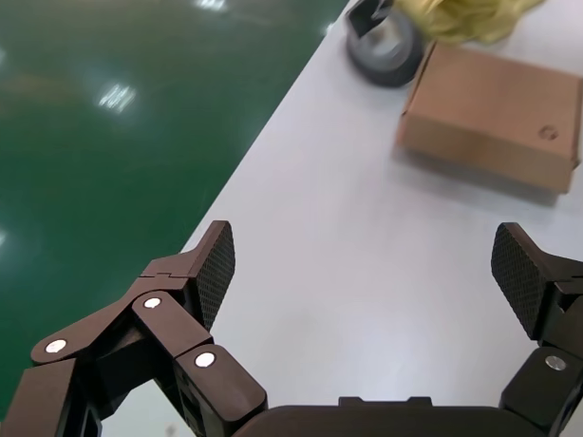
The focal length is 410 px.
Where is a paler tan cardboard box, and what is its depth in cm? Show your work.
Location: (491, 118)
Edges: (412, 88), (578, 137)
Size in the image = √((578 − 412)² + (137 − 88)²) = 173 px
Actual size ≈ 20.9 cm
Depth = focal length × actual size / size in the image = 410 × 20.9 / 173 = 49.5 cm
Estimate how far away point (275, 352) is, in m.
0.426
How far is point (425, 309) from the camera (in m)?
0.459
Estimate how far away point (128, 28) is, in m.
0.631
